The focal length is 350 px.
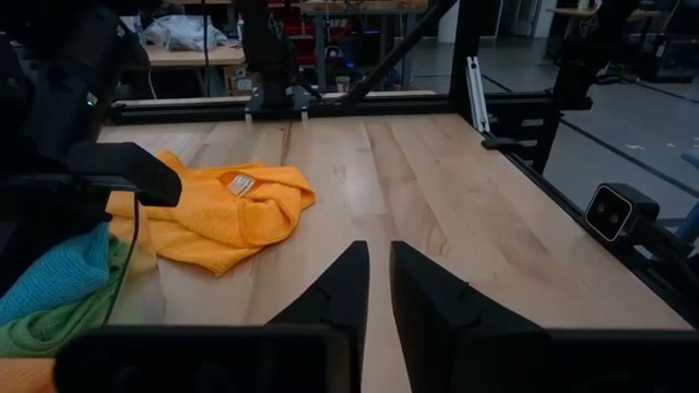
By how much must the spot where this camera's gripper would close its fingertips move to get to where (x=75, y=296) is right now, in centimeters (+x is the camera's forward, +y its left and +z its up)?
(8.6, 16.5, -3.5)

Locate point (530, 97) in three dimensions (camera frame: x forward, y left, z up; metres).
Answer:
(0.701, -0.355, 0.204)

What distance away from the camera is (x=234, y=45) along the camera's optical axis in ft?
6.56

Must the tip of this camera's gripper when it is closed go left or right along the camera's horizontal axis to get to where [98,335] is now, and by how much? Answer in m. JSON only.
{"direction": "left", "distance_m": 0.035}

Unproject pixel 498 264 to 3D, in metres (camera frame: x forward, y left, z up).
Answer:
(0.323, -0.134, -0.059)

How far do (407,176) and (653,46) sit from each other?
450.4 cm

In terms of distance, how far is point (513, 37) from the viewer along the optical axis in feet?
17.81

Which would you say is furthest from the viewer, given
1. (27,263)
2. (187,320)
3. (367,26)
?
(367,26)

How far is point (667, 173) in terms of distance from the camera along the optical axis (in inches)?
81.73

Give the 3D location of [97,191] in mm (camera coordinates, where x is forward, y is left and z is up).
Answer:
(208, 151, 5)

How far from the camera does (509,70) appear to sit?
366.4 centimetres

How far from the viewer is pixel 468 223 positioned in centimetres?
37.9

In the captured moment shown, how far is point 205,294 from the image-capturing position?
0.29 metres

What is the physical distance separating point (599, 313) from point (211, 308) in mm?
305

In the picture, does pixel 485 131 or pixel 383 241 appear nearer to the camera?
pixel 383 241

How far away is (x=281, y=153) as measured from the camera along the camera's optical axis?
1.784 ft

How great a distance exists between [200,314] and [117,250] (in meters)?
0.08

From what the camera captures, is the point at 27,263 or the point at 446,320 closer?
the point at 446,320

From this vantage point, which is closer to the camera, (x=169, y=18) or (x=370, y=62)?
(x=169, y=18)

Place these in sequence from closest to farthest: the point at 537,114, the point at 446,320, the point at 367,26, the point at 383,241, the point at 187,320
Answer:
the point at 446,320
the point at 187,320
the point at 383,241
the point at 537,114
the point at 367,26

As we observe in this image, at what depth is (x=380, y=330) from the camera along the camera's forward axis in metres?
0.26

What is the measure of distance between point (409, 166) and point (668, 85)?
4.65 m

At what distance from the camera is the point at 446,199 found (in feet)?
1.39

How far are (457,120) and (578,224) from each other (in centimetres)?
34.1

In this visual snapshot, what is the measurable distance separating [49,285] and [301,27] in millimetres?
2545

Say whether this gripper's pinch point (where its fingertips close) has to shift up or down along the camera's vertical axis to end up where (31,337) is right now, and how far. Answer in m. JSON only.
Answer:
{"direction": "down", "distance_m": 0.051}

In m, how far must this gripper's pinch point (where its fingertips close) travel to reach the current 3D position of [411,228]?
0.27
